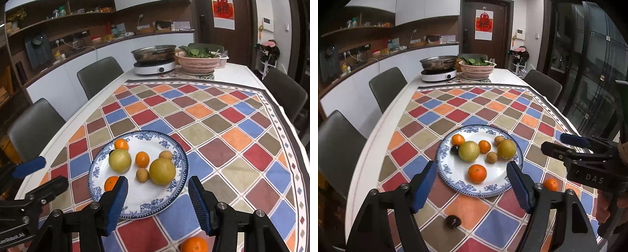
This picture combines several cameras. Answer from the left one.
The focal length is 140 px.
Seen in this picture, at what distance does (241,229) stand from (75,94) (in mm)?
1297

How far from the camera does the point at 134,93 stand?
59.1 centimetres

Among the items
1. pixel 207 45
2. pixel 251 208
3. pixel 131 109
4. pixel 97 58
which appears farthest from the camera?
pixel 97 58

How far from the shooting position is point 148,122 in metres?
0.41

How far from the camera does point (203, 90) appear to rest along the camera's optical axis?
531 mm

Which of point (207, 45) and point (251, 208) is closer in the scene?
point (251, 208)

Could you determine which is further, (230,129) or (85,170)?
(230,129)

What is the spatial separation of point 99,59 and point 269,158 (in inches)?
60.67

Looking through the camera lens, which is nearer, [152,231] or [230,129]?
[152,231]

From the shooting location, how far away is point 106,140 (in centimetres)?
37.7

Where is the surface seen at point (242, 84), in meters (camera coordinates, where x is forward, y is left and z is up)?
(0.562, -0.424, 0.217)

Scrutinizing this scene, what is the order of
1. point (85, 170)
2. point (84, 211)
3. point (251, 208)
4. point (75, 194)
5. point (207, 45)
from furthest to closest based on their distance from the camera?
point (207, 45)
point (85, 170)
point (75, 194)
point (251, 208)
point (84, 211)

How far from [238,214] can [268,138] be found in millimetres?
350

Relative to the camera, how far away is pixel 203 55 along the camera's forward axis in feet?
2.25

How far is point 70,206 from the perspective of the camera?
0.22m

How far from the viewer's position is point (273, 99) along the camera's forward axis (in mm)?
439

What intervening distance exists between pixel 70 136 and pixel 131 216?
14.40 inches

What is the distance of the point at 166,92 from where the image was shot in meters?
0.55

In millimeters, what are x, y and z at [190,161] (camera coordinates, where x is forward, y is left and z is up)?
(280, -75, -75)

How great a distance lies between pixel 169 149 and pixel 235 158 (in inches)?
6.03

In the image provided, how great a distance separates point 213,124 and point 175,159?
16.7cm

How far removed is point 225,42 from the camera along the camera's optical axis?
1.70 metres

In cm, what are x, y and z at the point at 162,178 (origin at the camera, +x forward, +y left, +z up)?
(22.3, -1.2, -9.0)
